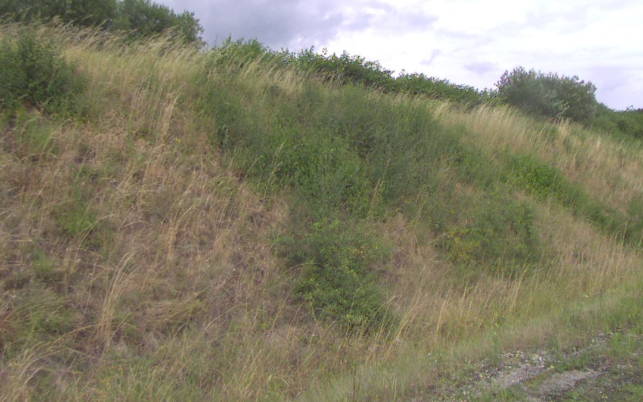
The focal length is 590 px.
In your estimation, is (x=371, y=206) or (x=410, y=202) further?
(x=410, y=202)

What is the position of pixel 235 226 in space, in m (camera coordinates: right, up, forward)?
(-1.20, -0.34, 8.21)

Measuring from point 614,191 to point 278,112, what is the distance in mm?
13868

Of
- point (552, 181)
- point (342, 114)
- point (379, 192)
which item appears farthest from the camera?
point (552, 181)

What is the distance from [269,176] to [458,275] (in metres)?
3.40

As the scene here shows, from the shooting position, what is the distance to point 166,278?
265 inches

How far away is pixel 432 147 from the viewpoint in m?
13.5

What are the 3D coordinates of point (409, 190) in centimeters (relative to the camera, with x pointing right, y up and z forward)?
(169, 20, 1154)

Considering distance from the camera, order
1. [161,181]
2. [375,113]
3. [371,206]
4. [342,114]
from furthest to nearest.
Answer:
[375,113]
[342,114]
[371,206]
[161,181]

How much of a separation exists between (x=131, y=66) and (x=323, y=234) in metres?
5.84

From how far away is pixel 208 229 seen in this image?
25.8 feet

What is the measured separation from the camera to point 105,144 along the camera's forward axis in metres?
8.19

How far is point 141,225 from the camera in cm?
733

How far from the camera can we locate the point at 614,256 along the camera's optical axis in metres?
14.1

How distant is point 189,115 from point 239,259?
367 centimetres

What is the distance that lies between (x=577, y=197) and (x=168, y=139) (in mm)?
12300

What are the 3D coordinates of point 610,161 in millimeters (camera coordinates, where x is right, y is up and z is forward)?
(11439, 1502, 23834)

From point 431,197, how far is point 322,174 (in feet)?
11.7

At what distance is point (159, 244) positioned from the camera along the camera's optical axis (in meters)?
7.10

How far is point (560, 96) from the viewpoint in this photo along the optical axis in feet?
158

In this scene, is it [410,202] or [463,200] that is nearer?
[410,202]

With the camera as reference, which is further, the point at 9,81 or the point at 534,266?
the point at 534,266

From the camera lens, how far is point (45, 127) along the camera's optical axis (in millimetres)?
7625
